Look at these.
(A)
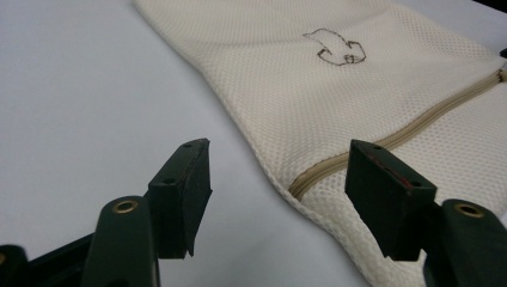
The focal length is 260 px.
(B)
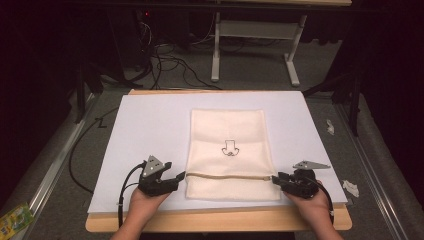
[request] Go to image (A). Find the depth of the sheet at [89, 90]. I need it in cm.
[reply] About 19.5 cm from the camera.
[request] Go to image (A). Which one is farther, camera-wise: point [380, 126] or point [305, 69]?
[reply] Point [305, 69] sits farther back.
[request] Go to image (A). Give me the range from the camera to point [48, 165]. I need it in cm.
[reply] Around 15.2 cm.
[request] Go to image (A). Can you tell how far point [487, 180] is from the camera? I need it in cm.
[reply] 17.8 cm from the camera.
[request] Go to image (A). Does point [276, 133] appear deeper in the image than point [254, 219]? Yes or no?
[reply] yes
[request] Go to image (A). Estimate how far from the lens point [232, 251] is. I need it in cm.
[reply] About 13.4 cm from the camera.
